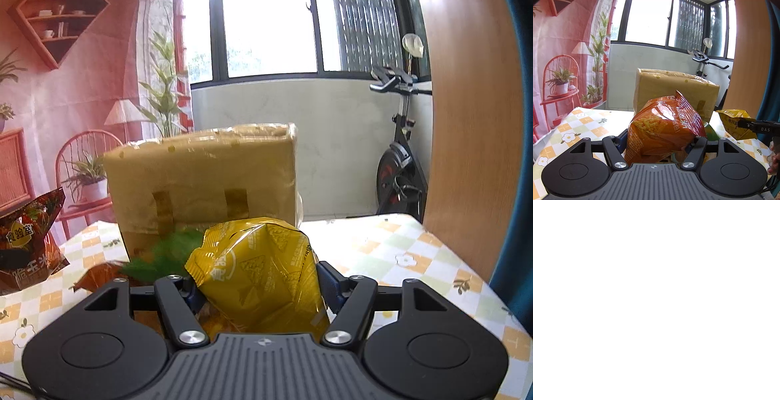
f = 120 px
does the spot at column 733, row 103 sit further than 0.9 meters away from the lens
A: No B: Yes

A

does the printed backdrop seen at column 564, row 54 sit further than 0.4 meters away from the lens
A: Yes B: No

A

does the spot at column 690, row 42 sit further than 3.6 meters away from the lens
A: No B: Yes

A

does the orange snack bag seen at column 664, row 127 sit further than 0.2 meters away from the lens
A: Yes B: No

B

does the spot at column 690, row 140 sit further than 0.08 meters away from the lens
A: Yes B: No

A

does the spot at column 681, row 23 sit further than 0.62 meters away from the lens
A: Yes B: No

A

In three-dimensional space, how far apart are the orange snack bag seen at column 664, row 127 and the printed backdrop seen at column 564, row 54?
A: 0.47 meters B: 0.95 meters

B

How far away from the viewer does the spot at column 730, row 37 sit?
A: 0.66 meters B: 1.15 meters C: 0.38 meters

B

